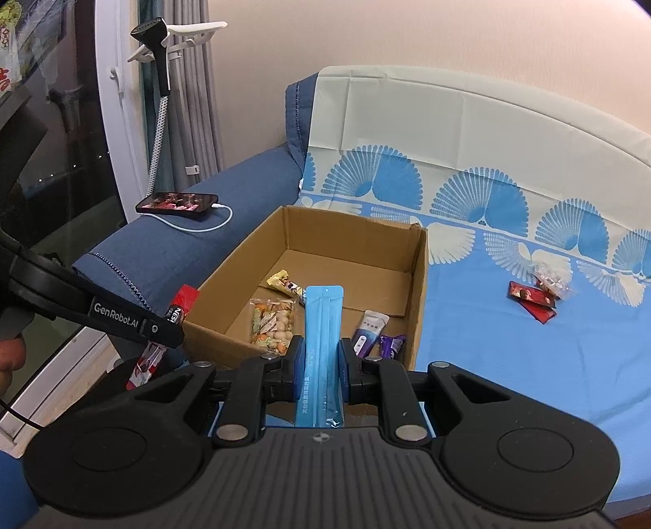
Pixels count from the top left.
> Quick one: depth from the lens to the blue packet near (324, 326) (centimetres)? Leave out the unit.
14.5
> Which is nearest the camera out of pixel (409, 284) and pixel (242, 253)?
pixel (242, 253)
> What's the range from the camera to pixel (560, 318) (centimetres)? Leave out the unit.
48.2
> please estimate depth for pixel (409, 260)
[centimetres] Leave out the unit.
56.8
